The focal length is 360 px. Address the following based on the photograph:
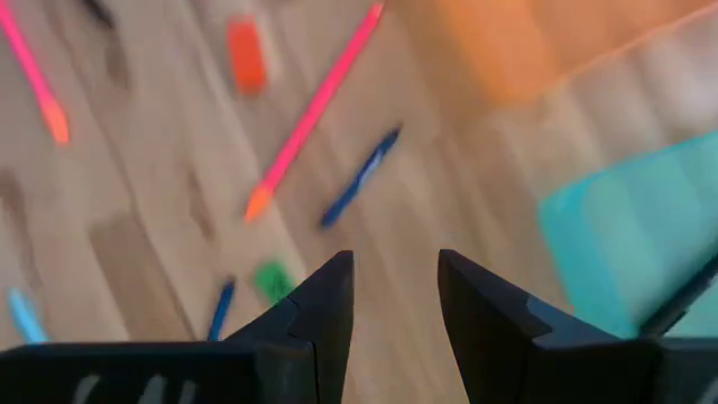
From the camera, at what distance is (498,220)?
255 millimetres

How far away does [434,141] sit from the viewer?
0.26m

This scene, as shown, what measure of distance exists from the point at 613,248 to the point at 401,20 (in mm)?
222

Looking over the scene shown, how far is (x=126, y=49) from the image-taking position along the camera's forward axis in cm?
26.3

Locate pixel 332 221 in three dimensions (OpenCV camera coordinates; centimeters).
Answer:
(-2.3, 1.3, 25.5)

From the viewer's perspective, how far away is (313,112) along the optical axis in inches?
10.18

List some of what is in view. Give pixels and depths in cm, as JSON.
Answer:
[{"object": "orange-red eraser", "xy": [245, 54], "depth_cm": 26.2}, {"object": "green eraser", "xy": [270, 282], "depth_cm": 25.3}]

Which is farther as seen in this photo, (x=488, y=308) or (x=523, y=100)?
(x=523, y=100)

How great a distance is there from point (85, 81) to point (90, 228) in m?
0.11

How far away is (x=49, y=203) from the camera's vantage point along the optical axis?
0.841 ft

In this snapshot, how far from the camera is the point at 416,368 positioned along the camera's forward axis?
25.0 cm

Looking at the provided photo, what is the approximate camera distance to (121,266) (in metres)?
0.25

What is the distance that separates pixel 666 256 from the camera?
0.826ft

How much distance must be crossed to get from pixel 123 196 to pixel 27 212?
7.0 cm

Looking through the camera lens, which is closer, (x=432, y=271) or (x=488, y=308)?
(x=488, y=308)

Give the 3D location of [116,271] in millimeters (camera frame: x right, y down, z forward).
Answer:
(-176, 48, 254)

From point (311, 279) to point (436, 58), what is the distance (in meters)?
0.23
